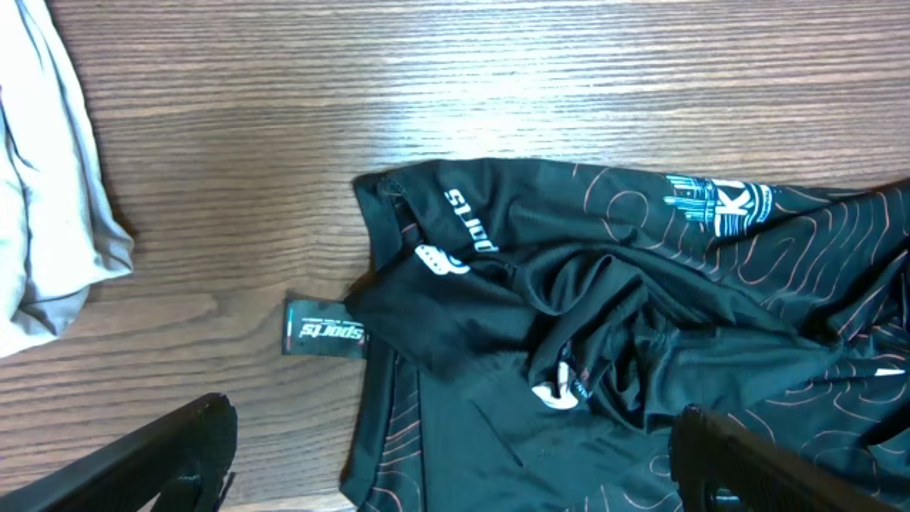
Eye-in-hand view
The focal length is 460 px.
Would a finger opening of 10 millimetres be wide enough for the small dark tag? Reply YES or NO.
NO
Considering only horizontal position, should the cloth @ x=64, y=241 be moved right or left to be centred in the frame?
right
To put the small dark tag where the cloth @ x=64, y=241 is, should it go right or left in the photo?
left
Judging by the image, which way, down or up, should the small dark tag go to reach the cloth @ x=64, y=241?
up
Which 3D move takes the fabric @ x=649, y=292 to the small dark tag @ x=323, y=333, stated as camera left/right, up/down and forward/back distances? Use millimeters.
179 left, 21 down, 15 back
